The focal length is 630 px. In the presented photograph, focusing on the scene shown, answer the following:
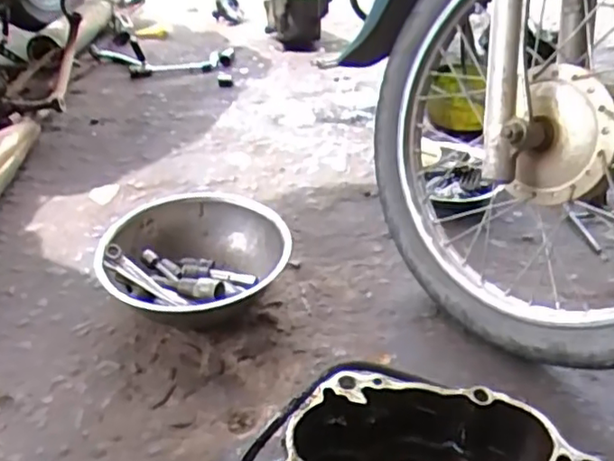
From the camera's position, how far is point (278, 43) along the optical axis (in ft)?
5.90

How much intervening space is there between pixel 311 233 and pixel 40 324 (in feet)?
1.41

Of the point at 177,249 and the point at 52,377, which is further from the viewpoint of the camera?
the point at 177,249

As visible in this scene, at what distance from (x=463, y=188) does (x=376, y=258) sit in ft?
0.77

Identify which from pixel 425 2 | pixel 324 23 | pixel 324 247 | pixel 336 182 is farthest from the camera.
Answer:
pixel 324 23

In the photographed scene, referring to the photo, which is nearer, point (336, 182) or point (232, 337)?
point (232, 337)

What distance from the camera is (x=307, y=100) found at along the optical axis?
4.850ft

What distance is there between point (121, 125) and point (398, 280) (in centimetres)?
73.8

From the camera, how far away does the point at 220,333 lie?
88.3 cm

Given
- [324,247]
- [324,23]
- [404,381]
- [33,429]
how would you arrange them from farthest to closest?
[324,23] > [324,247] > [33,429] > [404,381]

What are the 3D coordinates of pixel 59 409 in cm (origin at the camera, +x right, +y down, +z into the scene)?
(-29.4, 21.3, 75.3)

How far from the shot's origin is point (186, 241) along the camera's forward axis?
0.98m

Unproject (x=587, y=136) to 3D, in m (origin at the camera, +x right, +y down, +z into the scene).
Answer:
(0.311, -0.104, 0.703)

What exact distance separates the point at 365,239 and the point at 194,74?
0.82 m

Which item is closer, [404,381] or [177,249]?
[404,381]

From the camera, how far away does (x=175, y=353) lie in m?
0.84

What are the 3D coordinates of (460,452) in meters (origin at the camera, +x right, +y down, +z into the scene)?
(0.106, 0.153, 0.438)

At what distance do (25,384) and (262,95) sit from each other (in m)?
0.90

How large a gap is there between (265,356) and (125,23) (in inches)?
50.16

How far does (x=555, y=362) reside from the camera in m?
0.75

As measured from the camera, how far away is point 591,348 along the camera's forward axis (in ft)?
2.34

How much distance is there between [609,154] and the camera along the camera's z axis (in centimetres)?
69.2

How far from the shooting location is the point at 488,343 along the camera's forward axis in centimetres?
81.4
